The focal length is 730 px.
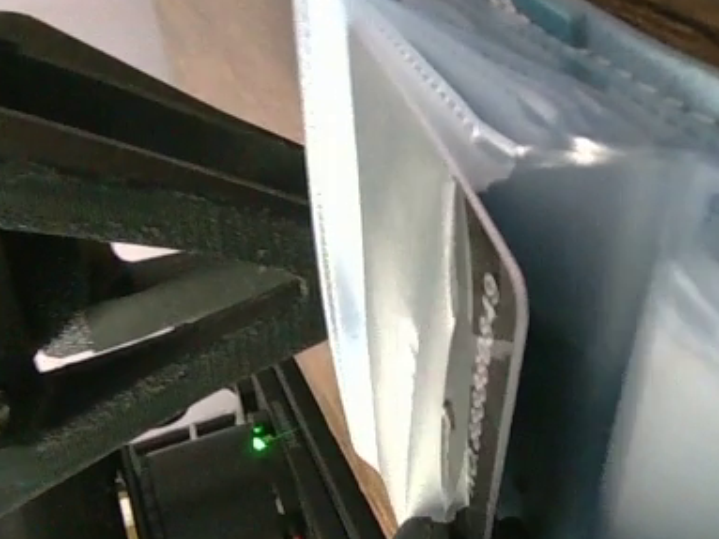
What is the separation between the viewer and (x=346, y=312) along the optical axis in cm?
12.3

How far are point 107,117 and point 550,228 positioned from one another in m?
0.09

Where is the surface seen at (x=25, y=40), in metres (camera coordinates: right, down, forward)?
(-0.056, -0.039, 0.133)

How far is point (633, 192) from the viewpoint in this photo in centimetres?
6.4

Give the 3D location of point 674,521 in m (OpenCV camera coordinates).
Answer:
(0.029, 0.024, 0.065)

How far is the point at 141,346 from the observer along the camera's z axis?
5.04 inches

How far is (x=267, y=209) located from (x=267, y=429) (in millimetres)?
251

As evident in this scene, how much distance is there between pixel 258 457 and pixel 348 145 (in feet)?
0.85

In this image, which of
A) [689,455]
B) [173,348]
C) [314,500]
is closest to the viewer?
[689,455]

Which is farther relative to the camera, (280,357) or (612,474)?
(280,357)

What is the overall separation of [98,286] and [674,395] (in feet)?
0.39

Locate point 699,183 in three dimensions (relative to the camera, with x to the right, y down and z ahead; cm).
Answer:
(2.8, -0.7, 5.7)

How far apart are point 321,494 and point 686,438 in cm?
26.2

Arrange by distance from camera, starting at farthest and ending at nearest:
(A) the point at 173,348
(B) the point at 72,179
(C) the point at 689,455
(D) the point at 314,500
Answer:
(D) the point at 314,500 > (A) the point at 173,348 > (B) the point at 72,179 > (C) the point at 689,455

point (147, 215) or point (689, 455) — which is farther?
point (147, 215)

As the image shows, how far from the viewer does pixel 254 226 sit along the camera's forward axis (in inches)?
4.41

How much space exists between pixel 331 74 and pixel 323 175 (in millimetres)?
16

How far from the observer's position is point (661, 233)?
0.203ft

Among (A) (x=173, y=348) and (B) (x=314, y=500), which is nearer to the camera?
(A) (x=173, y=348)

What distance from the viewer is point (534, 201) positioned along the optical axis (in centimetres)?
7.2

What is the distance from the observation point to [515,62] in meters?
0.08

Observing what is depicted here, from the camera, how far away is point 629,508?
71mm

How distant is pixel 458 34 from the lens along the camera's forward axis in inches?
3.29
